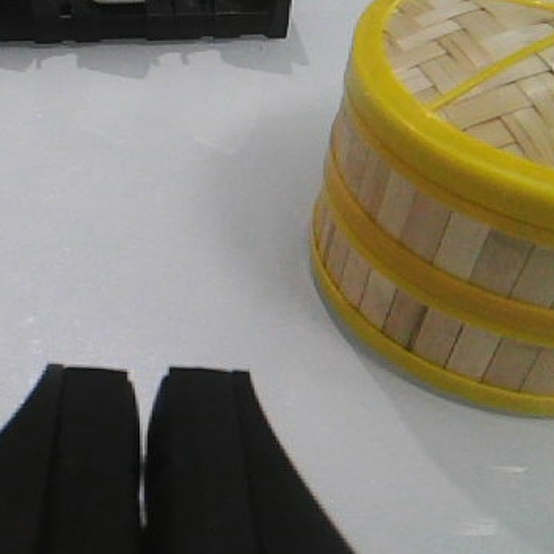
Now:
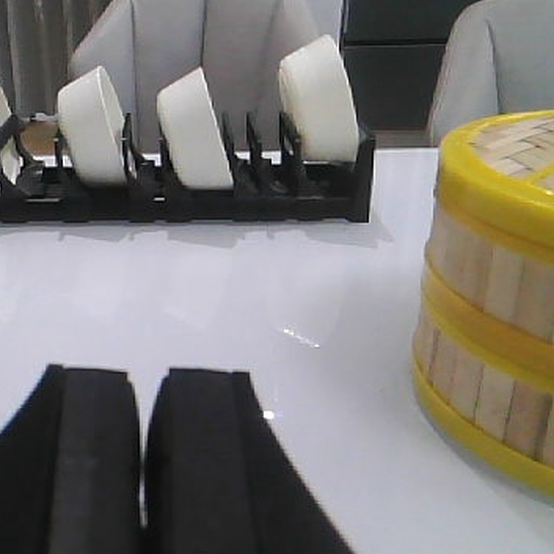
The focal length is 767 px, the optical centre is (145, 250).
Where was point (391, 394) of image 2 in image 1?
[289, 267]
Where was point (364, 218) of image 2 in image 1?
[282, 33]
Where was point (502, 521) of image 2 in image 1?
[373, 406]
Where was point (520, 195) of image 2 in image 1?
[420, 129]
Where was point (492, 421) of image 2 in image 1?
[374, 313]
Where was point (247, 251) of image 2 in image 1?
[159, 82]
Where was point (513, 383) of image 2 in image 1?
[395, 290]
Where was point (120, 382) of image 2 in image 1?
on the gripper
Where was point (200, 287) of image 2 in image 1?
[110, 135]
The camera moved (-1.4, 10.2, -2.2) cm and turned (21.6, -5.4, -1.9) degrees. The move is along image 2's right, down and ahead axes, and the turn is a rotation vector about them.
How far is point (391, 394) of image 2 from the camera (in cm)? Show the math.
Match in image 1: (289, 267)
Lens distortion: small
With the camera's turn undone = (289, 267) rotated by (-21.6, 5.4, 1.9) degrees = (377, 585)
Parallax in y = 585 − 394 = 191 px
Pixels from centre = 585 − 250 = 335 px
Depth = (focal length × move down − pixels from centre × move ahead) / parallax = (767 × 10.2 − 335 × (-2.2)) / 191 = (7823.4 − (-737)) / 191 = 8560.4 / 191 = 44.8 cm
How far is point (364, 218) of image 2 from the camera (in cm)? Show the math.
Match in image 1: (282, 33)
Lens distortion: small
With the camera's turn undone = (282, 33) rotated by (-21.6, 5.4, 1.9) degrees = (355, 332)
Parallax in y = 332 − 218 = 114 px
Pixels from centre = 332 − 250 = 82 px
Depth = (focal length × move down − pixels from centre × move ahead) / parallax = (767 × 10.2 − 82 × (-2.2)) / 114 = (7823.4 − (-180.4)) / 114 = 8003.8 / 114 = 70.2 cm
